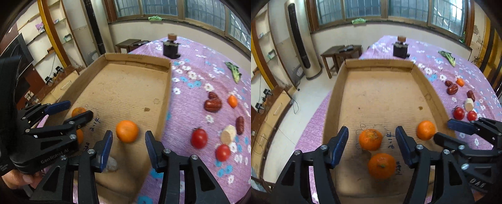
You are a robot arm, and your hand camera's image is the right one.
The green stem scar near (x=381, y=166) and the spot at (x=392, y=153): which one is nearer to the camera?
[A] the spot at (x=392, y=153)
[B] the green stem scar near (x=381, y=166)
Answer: [B]
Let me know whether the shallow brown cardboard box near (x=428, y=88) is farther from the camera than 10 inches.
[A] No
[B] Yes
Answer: [A]
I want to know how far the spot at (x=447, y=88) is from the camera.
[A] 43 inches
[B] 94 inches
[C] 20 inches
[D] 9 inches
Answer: [D]
